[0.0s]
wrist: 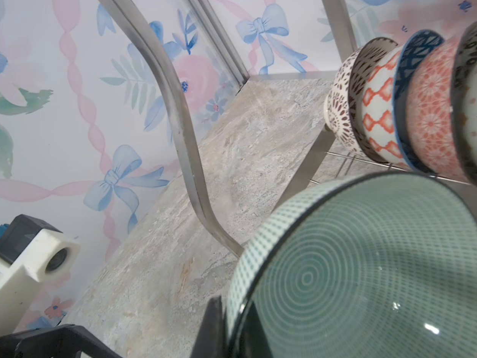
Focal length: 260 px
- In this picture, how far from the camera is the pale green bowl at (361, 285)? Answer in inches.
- Approximately 5.1 inches.
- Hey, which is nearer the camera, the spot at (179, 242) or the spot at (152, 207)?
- The spot at (179, 242) is in front.
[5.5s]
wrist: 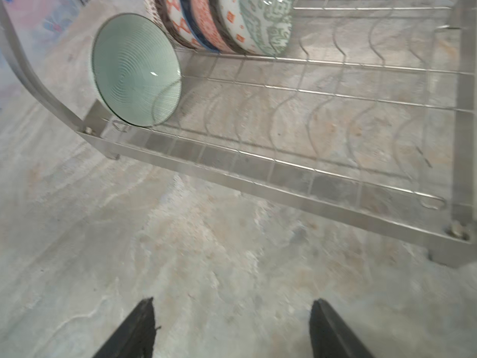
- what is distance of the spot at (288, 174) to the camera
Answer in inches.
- It's about 11.0 inches away.
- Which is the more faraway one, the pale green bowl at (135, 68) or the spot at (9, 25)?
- The pale green bowl at (135, 68) is deeper.
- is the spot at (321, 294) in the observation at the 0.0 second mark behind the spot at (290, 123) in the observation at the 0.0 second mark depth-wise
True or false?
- False.
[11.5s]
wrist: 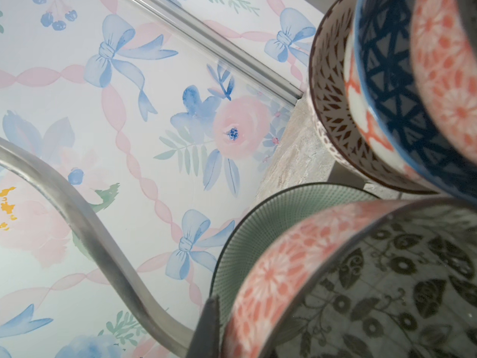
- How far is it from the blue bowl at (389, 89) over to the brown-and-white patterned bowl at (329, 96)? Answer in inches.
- It comes to 1.4 inches.
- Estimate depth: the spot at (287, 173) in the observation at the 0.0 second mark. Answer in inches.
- 15.2 inches.
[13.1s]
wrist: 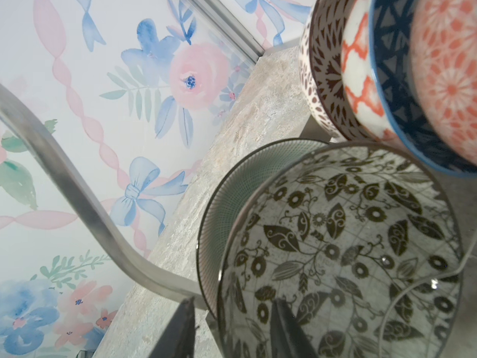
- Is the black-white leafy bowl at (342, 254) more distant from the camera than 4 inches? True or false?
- True.
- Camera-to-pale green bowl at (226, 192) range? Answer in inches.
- The depth is 5.2 inches.
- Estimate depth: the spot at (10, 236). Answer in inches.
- Its depth is about 17.8 inches.
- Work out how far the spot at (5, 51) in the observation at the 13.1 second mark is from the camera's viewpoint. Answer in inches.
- Roughly 15.5 inches.
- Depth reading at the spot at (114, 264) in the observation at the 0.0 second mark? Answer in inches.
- The camera is 19.2 inches from the spot at (114, 264) in the observation at the 0.0 second mark.
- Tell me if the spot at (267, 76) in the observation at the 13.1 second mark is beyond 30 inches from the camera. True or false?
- False.
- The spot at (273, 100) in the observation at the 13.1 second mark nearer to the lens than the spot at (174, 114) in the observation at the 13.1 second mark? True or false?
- True.
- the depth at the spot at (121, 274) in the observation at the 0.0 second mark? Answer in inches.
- 18.0 inches, roughly.
